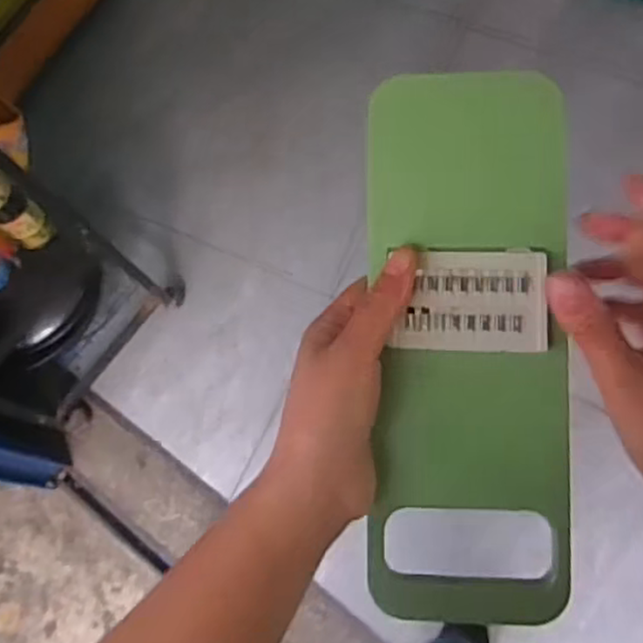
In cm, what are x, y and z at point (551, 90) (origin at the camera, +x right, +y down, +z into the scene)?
(11.6, -11.7, 32.5)

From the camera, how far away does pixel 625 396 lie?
1.004 ft

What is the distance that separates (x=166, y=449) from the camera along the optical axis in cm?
141.4

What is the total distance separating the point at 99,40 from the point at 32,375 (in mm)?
774

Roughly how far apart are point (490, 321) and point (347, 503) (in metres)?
0.112

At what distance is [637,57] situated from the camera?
1.631 m

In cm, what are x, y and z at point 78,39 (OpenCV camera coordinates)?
(-54.8, -64.4, 155.3)

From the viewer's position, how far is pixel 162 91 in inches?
60.62

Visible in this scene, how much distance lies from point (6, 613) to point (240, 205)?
889mm

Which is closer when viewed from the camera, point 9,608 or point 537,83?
point 537,83

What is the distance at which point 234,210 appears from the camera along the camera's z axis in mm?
1580

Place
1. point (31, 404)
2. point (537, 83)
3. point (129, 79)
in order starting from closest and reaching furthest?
point (537, 83), point (31, 404), point (129, 79)

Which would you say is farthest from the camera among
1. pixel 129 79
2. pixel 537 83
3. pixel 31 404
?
pixel 129 79

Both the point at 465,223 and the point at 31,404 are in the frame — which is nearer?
the point at 465,223

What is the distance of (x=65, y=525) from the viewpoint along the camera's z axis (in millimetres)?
1401

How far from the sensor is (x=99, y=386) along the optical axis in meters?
1.394

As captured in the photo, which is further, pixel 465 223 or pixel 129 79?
pixel 129 79

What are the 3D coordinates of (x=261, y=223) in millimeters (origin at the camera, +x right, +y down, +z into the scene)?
(-134, -230, 1587)

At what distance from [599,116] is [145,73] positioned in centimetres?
117.1

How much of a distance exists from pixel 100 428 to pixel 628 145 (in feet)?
4.724

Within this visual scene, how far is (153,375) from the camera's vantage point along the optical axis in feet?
4.644

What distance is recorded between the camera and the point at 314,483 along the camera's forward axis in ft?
1.063

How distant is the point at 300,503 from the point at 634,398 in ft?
0.519
